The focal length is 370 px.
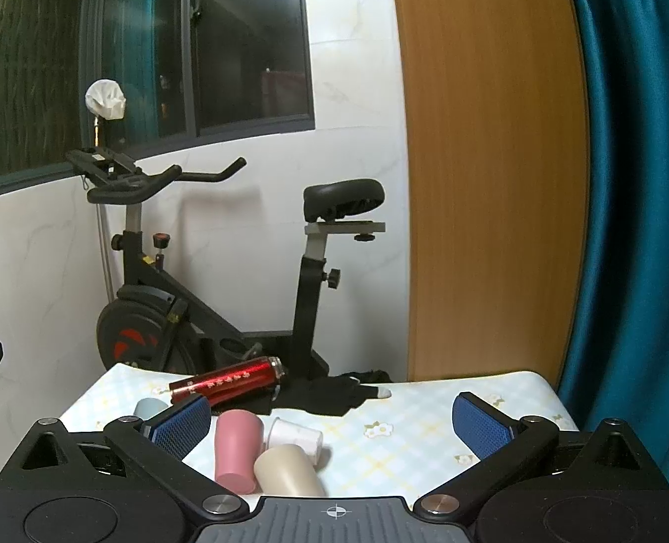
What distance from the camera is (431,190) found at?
55.1 centimetres

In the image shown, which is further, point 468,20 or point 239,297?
point 239,297

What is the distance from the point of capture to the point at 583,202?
0.519m

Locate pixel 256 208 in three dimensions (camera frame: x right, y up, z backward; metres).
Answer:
(-0.267, 0.217, -1.238)

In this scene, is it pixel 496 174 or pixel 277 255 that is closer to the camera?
pixel 496 174

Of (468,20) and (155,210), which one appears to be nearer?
(468,20)

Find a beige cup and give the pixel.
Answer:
(287,471)

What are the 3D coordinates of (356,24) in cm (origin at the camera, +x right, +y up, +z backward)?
(6.2, 79.5, -99.3)

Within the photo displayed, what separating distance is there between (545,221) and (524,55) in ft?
0.916

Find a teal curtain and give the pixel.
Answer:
[657, 210]

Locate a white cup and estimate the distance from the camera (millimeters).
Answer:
(297, 440), 442 millimeters

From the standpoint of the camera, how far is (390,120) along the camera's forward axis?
3.592 feet

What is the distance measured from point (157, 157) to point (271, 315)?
2.440 ft

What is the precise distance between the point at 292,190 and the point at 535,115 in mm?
847

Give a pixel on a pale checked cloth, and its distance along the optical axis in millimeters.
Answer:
(424, 439), 489 millimeters

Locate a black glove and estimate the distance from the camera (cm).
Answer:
(349, 394), 60.3 cm

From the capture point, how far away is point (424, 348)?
2.098 feet

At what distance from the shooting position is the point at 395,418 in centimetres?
54.0

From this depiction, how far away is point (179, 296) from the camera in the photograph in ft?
3.476

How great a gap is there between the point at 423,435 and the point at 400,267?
31.26 inches

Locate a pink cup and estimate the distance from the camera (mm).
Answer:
(236, 451), 416 mm

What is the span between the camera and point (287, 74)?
117.6 cm

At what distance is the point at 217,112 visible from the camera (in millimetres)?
1261
